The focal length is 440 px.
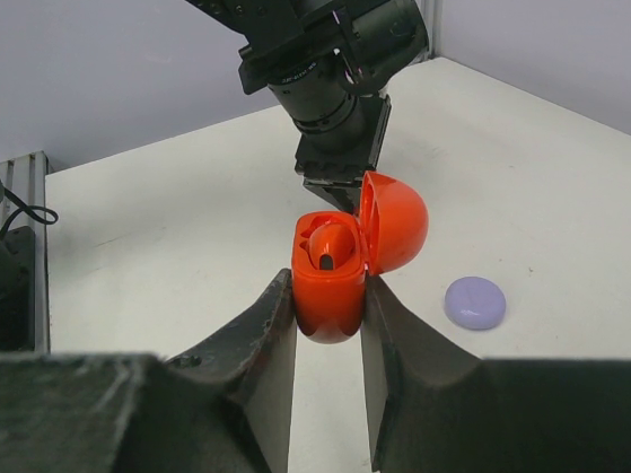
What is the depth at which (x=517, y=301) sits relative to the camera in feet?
1.223

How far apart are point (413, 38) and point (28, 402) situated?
31.5 cm

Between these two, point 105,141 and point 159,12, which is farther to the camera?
point 105,141

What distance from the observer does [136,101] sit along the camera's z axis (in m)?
0.709

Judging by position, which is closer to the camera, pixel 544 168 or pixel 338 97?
pixel 338 97

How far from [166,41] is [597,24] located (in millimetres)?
616

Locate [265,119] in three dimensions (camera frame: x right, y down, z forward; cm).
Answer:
(-7.8, -18.5, 69.1)

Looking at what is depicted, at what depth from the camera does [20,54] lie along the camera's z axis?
61.0 cm

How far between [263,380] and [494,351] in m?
0.312

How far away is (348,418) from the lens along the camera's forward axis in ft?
1.030

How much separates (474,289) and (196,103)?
0.581 m

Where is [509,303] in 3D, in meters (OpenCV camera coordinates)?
(0.168, 0.058, 0.373)

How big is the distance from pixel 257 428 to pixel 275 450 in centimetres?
2.5

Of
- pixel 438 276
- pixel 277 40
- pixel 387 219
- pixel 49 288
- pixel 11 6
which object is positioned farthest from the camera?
pixel 11 6

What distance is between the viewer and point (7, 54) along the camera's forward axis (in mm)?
604

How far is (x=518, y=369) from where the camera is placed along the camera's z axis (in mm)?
33

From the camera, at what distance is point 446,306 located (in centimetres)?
36.9

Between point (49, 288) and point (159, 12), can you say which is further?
point (159, 12)

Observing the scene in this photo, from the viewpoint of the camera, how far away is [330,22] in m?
0.291

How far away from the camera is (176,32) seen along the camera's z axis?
0.676m

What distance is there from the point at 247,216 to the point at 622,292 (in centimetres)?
37.6

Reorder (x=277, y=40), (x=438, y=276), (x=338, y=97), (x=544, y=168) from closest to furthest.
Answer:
1. (x=277, y=40)
2. (x=338, y=97)
3. (x=438, y=276)
4. (x=544, y=168)

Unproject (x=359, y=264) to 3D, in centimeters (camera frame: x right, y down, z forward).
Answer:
(1.2, 0.7, 11.6)
